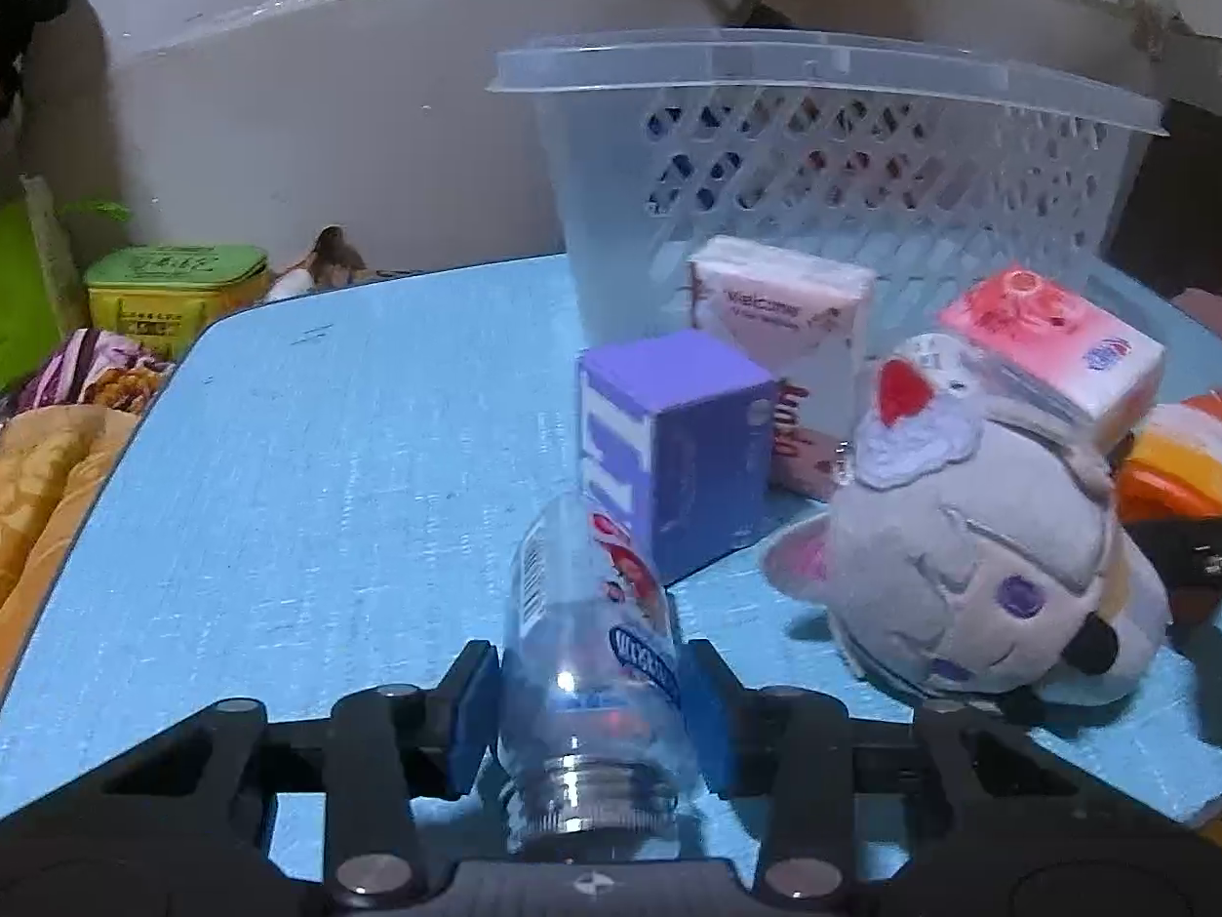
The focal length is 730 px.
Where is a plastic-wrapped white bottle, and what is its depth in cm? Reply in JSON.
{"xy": [595, 749], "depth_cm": 11.7}
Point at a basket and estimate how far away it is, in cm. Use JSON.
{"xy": [936, 168], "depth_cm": 22.7}
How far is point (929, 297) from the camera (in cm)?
26.7
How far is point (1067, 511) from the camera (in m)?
0.114
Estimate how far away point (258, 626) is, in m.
0.192
